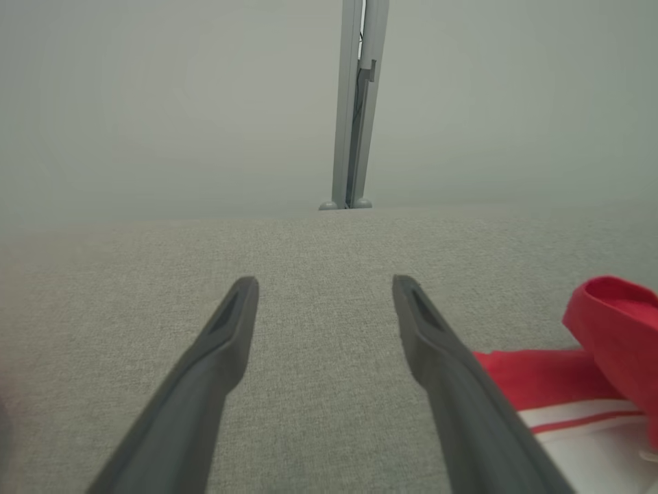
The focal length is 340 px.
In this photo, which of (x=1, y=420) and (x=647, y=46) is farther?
(x=647, y=46)

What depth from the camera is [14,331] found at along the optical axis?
0.228 meters

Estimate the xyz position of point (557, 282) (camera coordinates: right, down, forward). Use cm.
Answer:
(20.0, 3.1, 28.9)

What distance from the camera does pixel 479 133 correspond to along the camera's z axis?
679 millimetres

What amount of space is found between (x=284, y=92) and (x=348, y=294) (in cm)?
44.5

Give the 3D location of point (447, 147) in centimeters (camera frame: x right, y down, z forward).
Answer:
(23.8, -20.0, 68.7)

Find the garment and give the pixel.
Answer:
[640, 337]

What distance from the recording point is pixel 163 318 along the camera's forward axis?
0.240 meters

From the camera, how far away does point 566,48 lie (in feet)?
1.989

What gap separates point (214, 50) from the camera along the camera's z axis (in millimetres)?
532

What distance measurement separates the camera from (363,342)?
0.226m

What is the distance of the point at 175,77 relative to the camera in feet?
1.782

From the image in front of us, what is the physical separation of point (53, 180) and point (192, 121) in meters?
0.281

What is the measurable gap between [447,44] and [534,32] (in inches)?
6.29

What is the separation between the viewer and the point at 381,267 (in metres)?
0.300

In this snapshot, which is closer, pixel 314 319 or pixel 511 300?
pixel 314 319

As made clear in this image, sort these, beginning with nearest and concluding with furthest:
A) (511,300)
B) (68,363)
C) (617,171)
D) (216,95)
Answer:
(68,363) < (511,300) < (216,95) < (617,171)

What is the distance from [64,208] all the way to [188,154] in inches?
10.43
